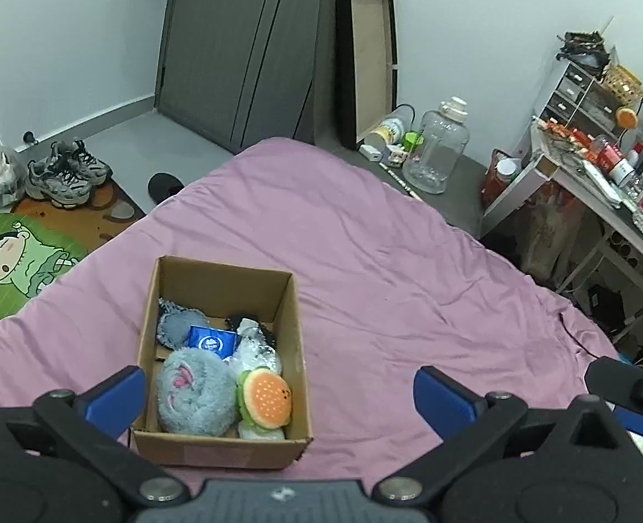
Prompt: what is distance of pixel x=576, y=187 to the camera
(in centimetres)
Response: 66.4

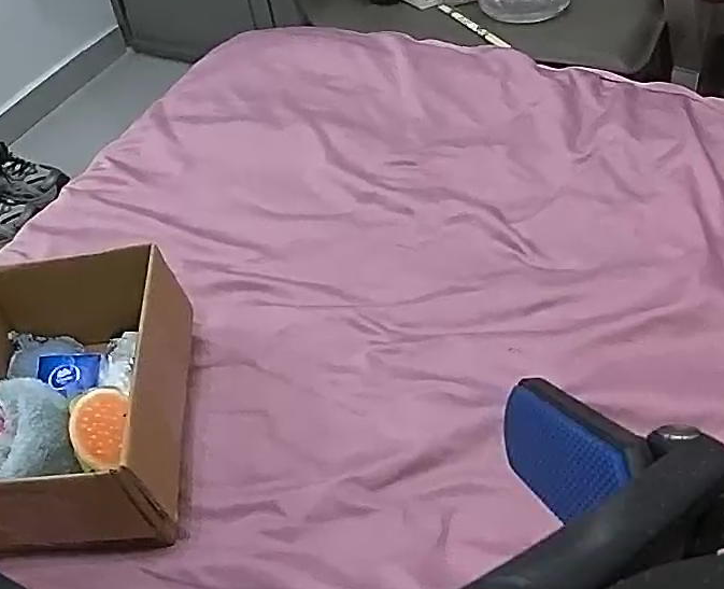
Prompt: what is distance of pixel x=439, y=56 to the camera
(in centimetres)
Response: 81.6

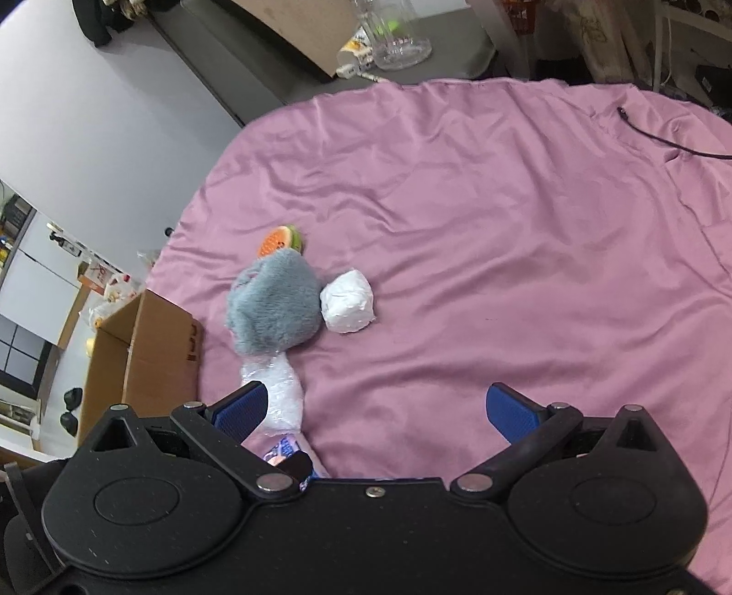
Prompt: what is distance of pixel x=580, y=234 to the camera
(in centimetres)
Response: 23.6

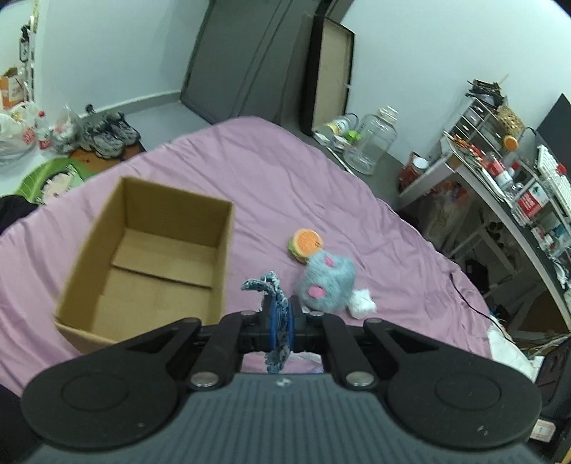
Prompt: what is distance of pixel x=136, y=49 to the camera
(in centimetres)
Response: 93.8

